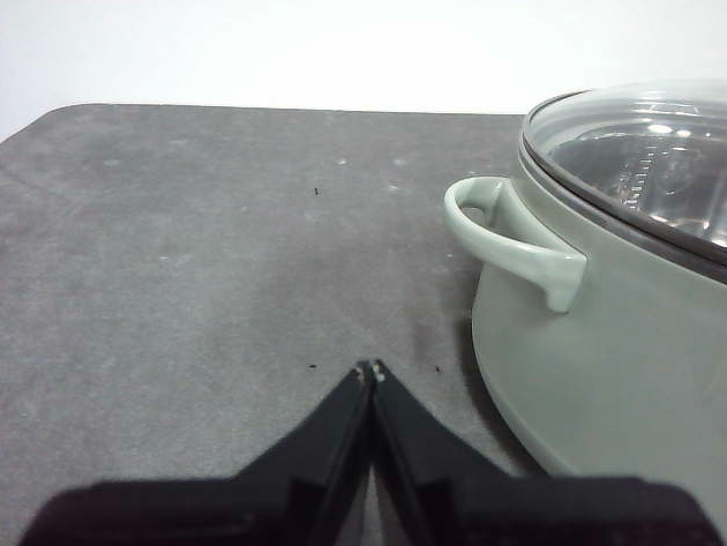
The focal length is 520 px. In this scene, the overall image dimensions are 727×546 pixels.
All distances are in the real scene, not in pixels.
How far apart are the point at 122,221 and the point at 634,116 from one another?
0.384m

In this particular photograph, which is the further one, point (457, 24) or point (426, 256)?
point (457, 24)

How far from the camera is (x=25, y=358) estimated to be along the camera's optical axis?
30.0cm

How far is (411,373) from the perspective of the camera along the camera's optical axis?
30.3cm

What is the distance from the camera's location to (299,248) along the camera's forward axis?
1.359 ft

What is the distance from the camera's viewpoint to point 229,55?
68.4 centimetres

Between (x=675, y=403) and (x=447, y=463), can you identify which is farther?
(x=675, y=403)

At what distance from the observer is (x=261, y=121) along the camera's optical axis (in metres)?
0.673

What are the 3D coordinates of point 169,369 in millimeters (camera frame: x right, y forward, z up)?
(-109, 298, -55)

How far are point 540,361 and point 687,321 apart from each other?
6.3cm

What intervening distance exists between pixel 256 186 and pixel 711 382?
1.387ft

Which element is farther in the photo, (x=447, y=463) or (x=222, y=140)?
(x=222, y=140)

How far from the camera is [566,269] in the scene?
7.18 inches

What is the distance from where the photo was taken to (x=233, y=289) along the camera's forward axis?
0.365m

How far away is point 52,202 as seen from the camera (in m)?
0.461

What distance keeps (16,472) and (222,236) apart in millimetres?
225

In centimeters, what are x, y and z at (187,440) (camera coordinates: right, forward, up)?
(-8.6, 25.9, -8.2)

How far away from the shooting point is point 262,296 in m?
0.359

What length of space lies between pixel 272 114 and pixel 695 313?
625 millimetres

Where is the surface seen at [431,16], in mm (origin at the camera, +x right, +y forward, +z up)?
(87, 678, 331)

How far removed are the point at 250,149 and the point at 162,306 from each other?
294 mm

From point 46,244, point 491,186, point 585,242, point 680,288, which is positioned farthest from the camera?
point 46,244

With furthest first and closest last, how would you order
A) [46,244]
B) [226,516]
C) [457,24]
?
[457,24] → [46,244] → [226,516]
